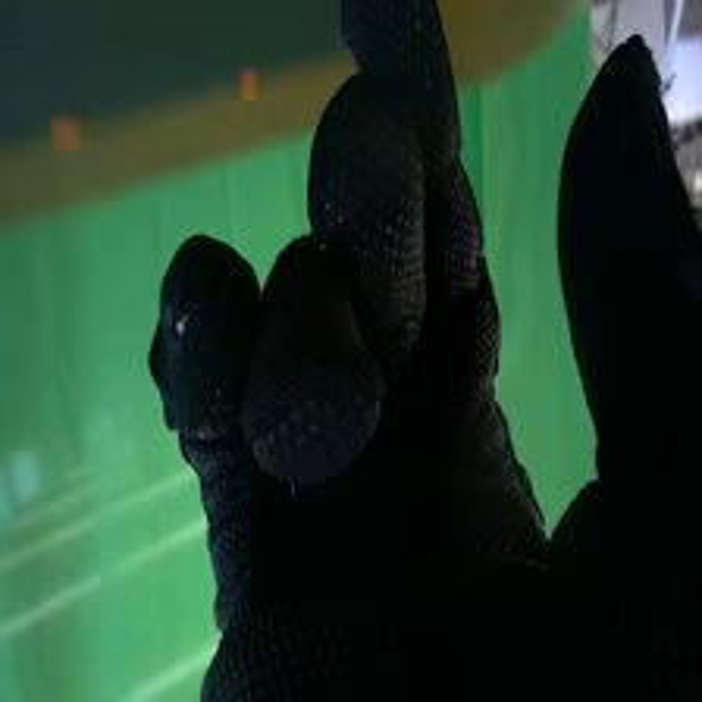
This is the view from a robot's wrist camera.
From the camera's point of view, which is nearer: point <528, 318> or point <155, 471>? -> It looks like point <155, 471> is nearer.
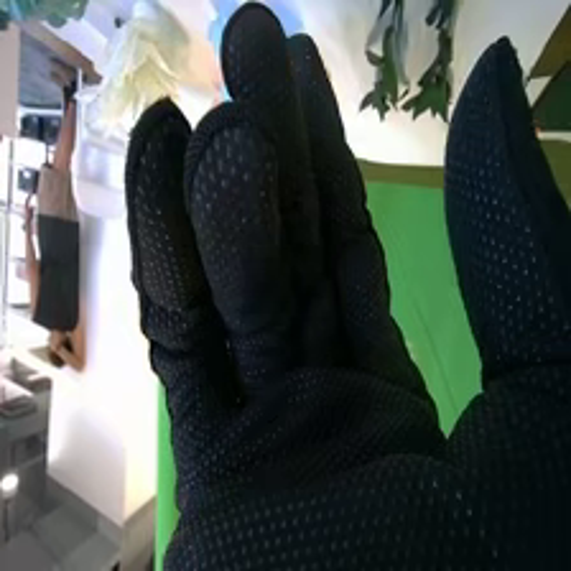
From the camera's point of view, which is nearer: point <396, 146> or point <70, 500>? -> It looks like point <396, 146> is nearer.
